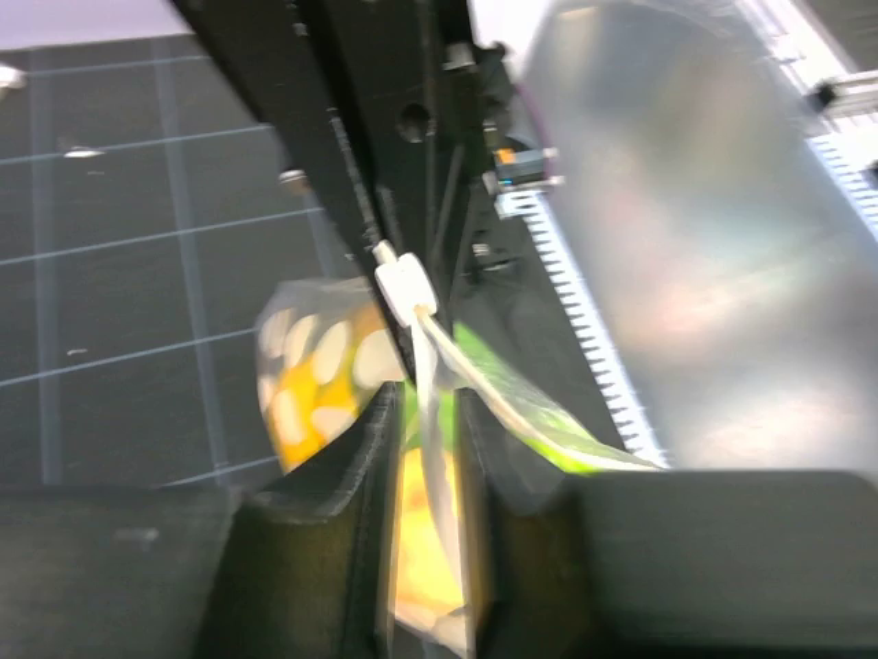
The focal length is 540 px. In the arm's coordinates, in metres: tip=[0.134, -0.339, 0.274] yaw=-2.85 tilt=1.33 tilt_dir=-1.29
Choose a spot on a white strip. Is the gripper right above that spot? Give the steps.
White strip: pixel (528, 205)
Spot straight below the gripper: (428, 398)
Error right in the picture ≈ 0.109 m
Error up in the picture ≈ 0.282 m
Picture right, in the arm's axes = (cos(yaw), sin(yaw)) = (cos(-2.85), sin(-2.85)) = (-0.958, -0.287)
Picture up, in the arm's axes = (-sin(yaw), cos(yaw)) = (0.287, -0.958)
Move = error right × picture right + error up × picture up = 0.109 × (-0.958, -0.287) + 0.282 × (0.287, -0.958) = (-0.023, -0.301) m
New position = tip + move = (0.134, -0.339) + (-0.023, -0.301) = (0.111, -0.640) m
Distance to move = √((-0.023)² + (-0.301)²) = 0.302 m
Lined up (within 0.02 m)? 0.302 ≥ 0.02, so no
